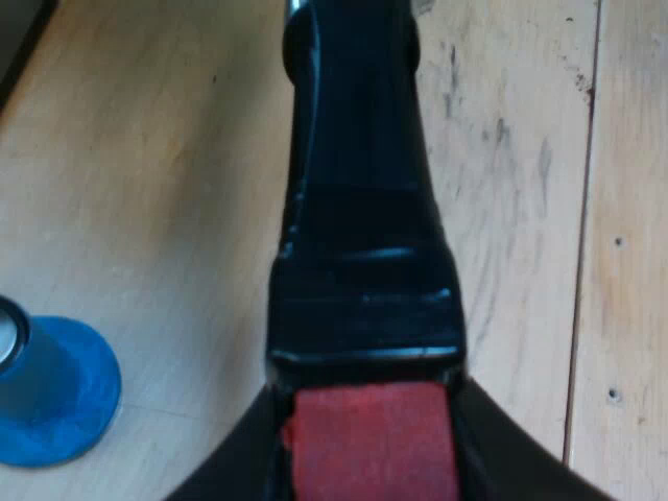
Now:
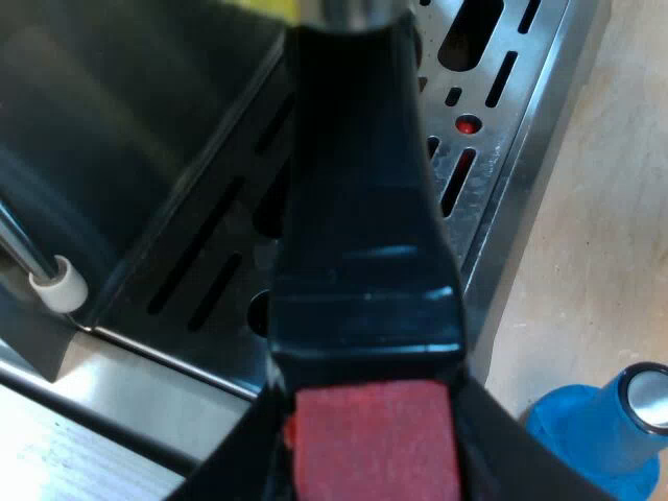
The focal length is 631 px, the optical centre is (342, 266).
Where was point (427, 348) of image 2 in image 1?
moved
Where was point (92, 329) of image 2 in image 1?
out of view
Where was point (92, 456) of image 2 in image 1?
out of view
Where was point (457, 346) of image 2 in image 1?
on the gripper
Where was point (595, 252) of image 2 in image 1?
[97, 156]
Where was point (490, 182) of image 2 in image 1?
out of view
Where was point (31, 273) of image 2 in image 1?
out of view
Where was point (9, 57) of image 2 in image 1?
out of view
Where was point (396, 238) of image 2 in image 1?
moved
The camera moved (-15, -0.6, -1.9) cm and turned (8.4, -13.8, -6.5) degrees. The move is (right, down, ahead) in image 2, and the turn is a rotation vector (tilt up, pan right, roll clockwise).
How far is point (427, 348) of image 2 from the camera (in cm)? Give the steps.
Same point in image 1: it moved, so can't triangulate
Depth ≈ 8.1 cm
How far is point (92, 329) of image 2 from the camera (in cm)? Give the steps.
Same point in image 1: out of view, so can't triangulate
Depth ≈ 21.6 cm
